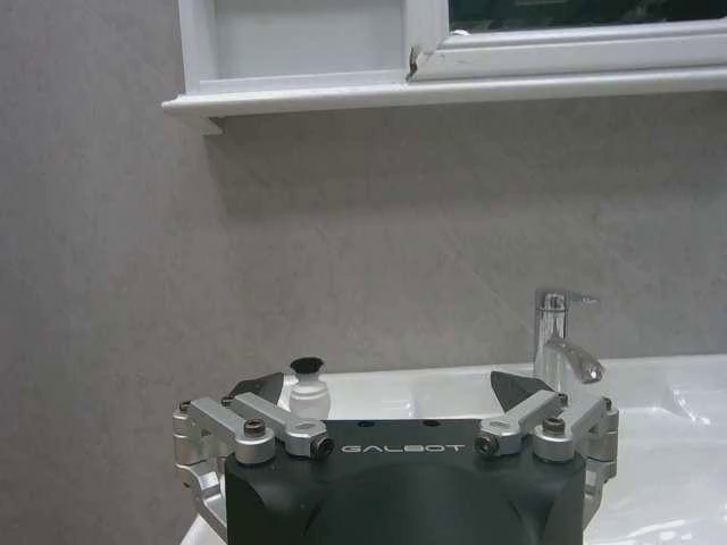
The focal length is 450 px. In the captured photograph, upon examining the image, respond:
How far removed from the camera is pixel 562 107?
610 mm

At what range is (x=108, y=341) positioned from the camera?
0.641 metres

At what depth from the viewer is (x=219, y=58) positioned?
1.965 feet

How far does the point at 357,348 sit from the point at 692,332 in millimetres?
492

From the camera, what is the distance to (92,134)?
2.001 ft

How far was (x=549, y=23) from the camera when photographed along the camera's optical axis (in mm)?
548

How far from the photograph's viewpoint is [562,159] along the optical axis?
617 mm

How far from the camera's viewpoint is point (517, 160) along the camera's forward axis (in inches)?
24.29

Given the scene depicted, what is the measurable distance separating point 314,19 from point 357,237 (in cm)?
30.4

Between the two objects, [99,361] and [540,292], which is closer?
[540,292]

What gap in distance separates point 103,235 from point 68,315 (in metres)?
0.130

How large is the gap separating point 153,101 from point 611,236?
0.676m

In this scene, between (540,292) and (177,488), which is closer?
(540,292)

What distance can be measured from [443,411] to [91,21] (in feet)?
2.386

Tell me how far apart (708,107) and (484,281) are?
1.293 ft

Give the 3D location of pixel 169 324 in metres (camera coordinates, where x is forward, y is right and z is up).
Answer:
(0.639, -0.291, -0.068)

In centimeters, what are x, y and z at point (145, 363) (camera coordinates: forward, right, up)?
(64.5, -33.0, -12.8)

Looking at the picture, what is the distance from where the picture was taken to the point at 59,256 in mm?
626

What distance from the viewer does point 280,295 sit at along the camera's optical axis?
2.085ft

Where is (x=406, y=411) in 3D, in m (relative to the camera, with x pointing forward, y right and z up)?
(0.600, 0.051, -0.183)
